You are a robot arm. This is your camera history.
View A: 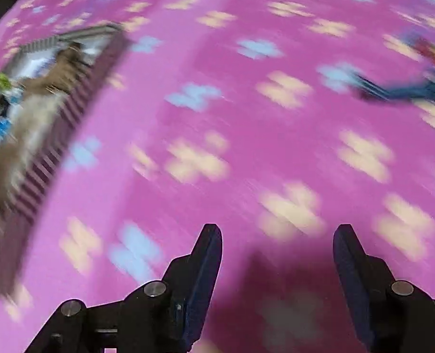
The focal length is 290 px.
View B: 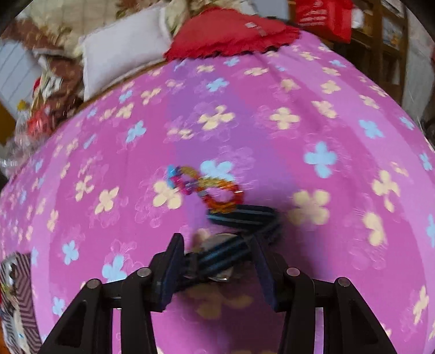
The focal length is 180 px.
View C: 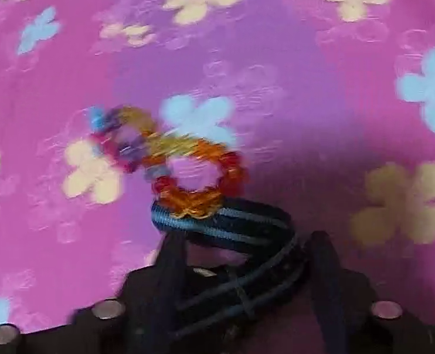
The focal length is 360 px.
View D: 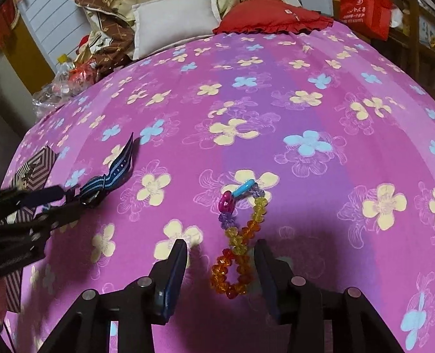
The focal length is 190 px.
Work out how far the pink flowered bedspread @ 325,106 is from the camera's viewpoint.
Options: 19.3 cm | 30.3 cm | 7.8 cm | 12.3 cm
19.3 cm
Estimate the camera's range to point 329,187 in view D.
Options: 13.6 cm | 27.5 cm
13.6 cm
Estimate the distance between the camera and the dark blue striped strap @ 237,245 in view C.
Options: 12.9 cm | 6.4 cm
12.9 cm
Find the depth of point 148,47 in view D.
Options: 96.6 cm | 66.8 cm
66.8 cm
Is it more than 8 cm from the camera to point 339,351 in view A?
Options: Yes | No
Yes
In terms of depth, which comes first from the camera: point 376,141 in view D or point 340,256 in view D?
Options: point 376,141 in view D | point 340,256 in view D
point 340,256 in view D
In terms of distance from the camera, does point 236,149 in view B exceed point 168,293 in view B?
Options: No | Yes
Yes
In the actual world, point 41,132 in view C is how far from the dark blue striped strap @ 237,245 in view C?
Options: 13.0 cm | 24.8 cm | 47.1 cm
13.0 cm
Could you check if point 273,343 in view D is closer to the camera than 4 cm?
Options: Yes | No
No
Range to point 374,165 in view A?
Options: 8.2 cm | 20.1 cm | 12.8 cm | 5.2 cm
20.1 cm
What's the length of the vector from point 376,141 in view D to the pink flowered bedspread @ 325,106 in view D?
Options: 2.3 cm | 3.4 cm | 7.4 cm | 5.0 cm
7.4 cm
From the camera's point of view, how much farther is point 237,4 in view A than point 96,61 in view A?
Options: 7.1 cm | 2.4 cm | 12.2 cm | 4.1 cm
7.1 cm
